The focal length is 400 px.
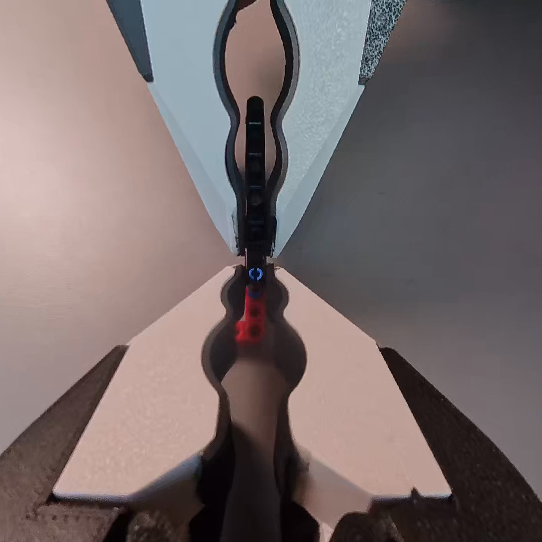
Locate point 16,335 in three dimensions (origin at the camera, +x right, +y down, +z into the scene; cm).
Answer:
(-9.9, 2.6, 15.0)

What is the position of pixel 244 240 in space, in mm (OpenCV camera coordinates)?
(-10, -10, 151)

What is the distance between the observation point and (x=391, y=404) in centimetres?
7.9

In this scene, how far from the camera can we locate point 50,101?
20.0cm

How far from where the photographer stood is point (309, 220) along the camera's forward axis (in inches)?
7.19

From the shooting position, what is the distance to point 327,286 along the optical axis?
0.169 meters

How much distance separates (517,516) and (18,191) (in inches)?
8.04

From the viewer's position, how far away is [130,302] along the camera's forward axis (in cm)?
16.0

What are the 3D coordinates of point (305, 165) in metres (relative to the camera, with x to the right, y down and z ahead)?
(0.011, -0.033, 0.134)

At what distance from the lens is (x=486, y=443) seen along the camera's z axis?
7.2 cm

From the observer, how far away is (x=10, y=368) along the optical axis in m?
0.145

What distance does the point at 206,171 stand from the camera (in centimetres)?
13.4

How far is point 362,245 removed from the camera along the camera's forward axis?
0.587 ft
